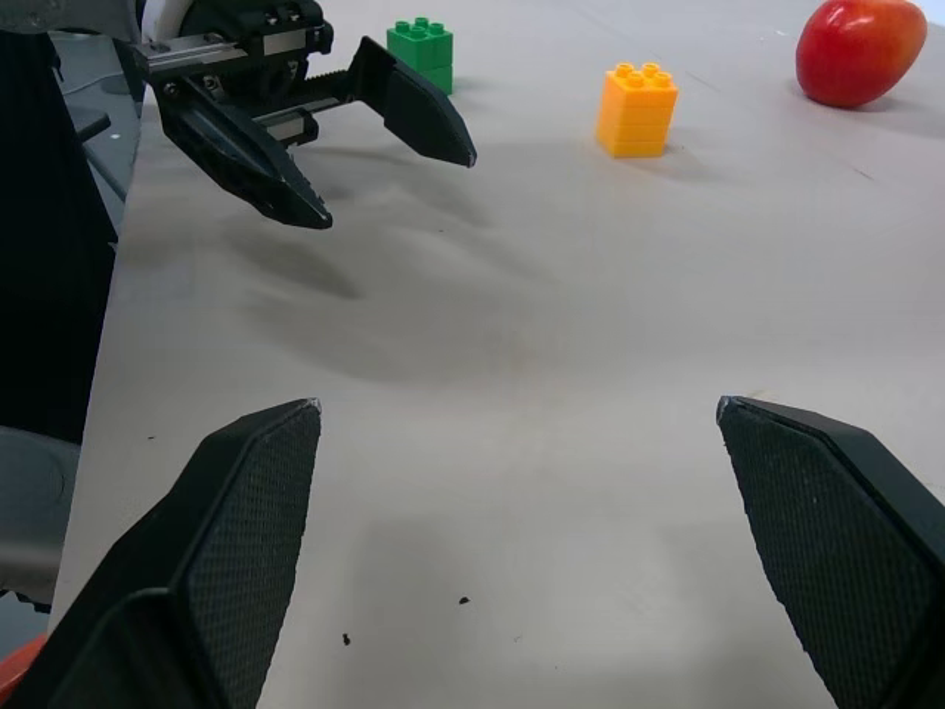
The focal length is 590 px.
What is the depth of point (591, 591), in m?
0.141
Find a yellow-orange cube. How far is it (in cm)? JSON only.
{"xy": [638, 108], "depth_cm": 31.4}
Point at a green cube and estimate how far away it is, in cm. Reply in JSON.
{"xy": [421, 53], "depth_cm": 36.0}
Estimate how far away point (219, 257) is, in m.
0.241
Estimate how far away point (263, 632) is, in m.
0.074
